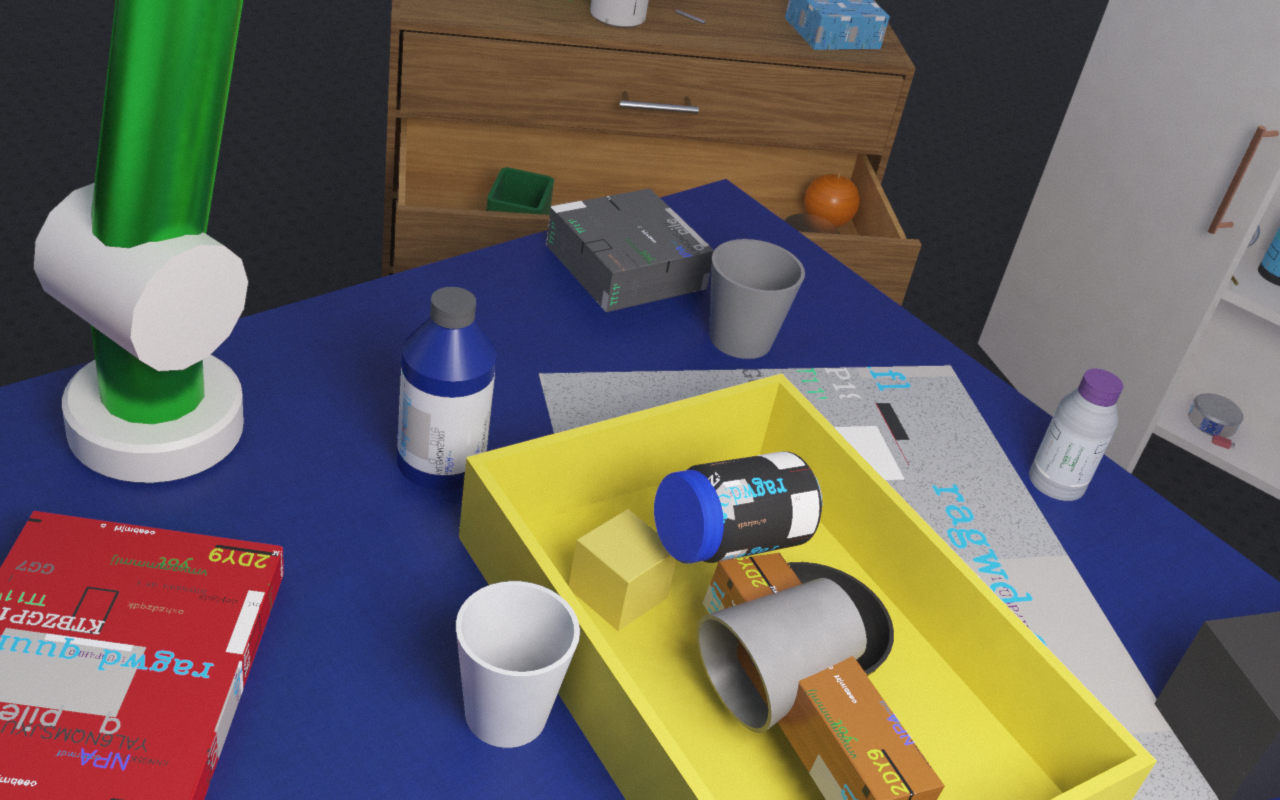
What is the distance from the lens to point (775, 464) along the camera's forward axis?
87.2 cm

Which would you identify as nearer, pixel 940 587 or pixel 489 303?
pixel 940 587

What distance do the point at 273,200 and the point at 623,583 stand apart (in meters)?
1.811

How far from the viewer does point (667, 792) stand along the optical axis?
0.748m

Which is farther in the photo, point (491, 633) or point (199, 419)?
point (199, 419)

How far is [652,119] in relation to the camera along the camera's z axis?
181.6 cm

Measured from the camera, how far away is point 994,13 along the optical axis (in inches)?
147.28

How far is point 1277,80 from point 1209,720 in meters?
1.202

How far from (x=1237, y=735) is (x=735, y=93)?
3.831 ft

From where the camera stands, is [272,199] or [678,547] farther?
[272,199]

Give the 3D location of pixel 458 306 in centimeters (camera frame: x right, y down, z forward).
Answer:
(-12.1, -6.2, 90.5)

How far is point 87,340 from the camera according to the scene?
210.3 cm

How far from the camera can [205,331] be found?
898 mm

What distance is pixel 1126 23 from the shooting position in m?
2.028

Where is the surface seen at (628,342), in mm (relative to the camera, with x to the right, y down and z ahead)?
(-10, -49, 1148)

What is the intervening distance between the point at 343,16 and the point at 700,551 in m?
2.581

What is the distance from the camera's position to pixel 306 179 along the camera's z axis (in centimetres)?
255.6
